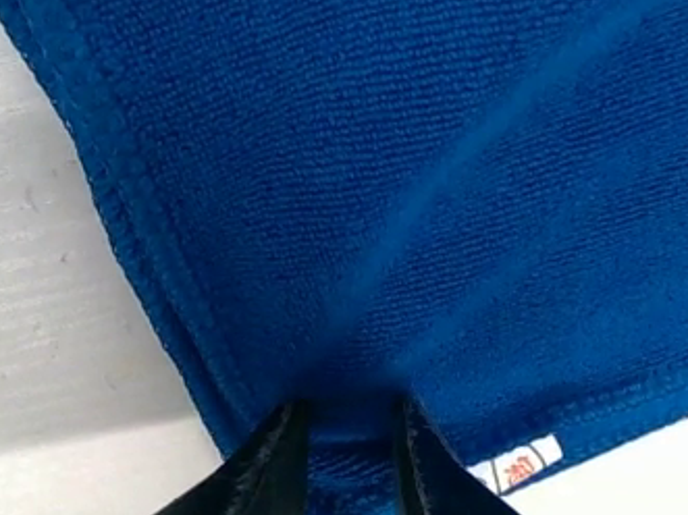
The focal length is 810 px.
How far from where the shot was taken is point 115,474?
0.156m

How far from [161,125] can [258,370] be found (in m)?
0.049

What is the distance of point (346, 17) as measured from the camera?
109 mm

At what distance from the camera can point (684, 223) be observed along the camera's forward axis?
147mm

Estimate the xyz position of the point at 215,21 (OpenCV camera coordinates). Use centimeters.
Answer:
(-1.7, -3.0, 10.6)

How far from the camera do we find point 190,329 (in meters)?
0.133

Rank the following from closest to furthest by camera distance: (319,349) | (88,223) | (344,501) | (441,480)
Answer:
(441,480) < (88,223) < (319,349) < (344,501)

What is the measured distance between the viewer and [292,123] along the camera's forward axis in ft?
0.384

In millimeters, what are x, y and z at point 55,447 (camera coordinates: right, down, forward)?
(-52, 34, 148)

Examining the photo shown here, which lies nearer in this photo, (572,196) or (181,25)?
(181,25)

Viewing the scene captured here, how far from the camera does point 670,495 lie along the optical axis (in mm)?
224

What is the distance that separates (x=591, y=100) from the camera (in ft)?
0.417

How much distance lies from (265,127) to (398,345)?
50 millimetres

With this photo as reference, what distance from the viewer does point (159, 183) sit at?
11.8cm

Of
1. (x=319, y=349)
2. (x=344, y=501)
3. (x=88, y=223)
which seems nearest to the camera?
(x=88, y=223)

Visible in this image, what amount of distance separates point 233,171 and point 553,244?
5.9 centimetres

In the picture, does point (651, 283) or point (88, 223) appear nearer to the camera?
point (88, 223)

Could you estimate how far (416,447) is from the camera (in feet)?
0.373

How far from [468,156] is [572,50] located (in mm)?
22

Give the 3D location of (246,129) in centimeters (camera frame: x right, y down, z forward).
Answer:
(-1.4, -1.8, 11.6)

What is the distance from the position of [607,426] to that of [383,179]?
89mm

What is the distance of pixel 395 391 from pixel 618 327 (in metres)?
0.047

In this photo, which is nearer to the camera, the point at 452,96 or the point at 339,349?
the point at 452,96
